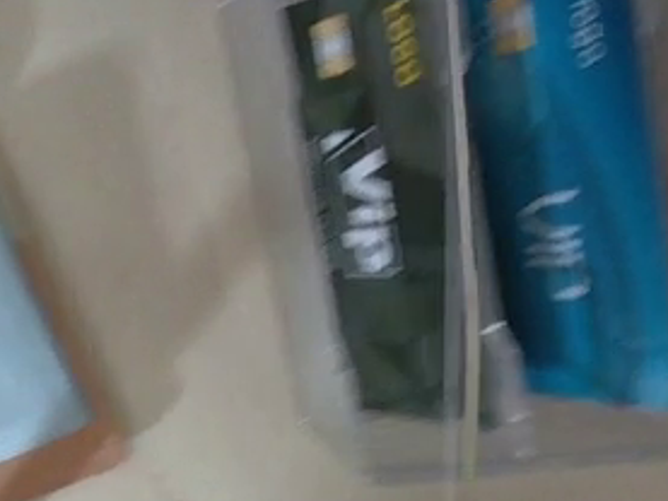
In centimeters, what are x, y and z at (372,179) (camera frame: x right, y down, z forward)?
(0.8, -1.4, 19.2)

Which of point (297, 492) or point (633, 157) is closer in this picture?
point (633, 157)

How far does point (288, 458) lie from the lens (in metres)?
0.234

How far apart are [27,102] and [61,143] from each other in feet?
0.039

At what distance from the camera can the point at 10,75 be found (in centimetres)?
22.7

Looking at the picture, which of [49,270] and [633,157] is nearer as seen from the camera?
[633,157]

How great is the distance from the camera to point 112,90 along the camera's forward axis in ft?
0.739

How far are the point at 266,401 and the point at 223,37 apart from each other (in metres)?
0.086

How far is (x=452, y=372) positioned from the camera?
0.189 m

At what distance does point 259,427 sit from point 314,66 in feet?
0.295

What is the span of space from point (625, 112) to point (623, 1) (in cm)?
1.9

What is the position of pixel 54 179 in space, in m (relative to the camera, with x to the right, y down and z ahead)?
(-0.064, -0.017, 0.230)

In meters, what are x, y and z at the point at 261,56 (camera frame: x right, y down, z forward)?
(-0.016, -0.044, 0.220)

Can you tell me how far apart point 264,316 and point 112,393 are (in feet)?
0.137

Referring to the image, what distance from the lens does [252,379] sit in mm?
232

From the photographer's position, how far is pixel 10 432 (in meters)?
0.233

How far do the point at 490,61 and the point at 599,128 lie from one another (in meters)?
0.027

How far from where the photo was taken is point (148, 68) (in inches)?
8.81

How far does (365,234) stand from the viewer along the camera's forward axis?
0.197 m

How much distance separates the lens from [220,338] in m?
0.232
